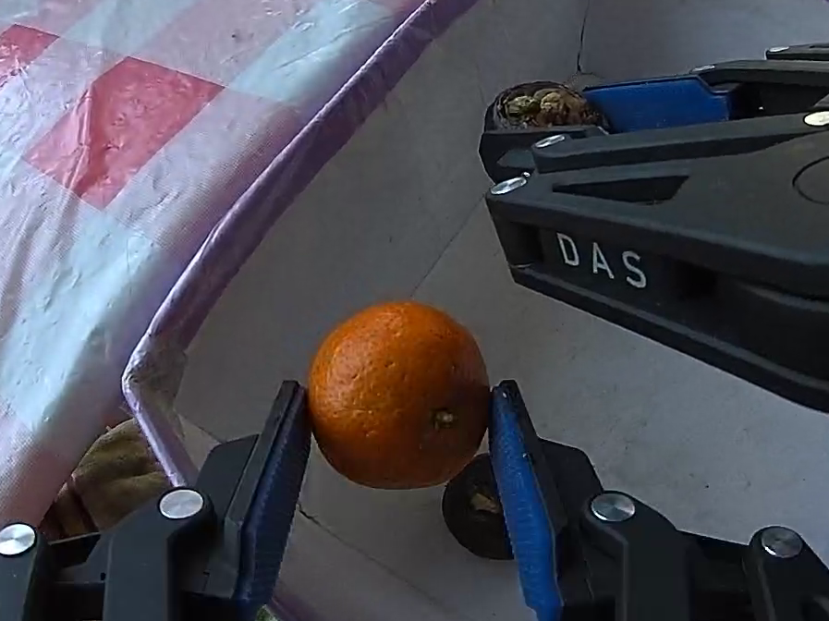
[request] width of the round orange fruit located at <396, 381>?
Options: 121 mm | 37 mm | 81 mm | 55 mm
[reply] 37 mm
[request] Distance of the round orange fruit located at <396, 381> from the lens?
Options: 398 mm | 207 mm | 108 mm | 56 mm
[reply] 108 mm
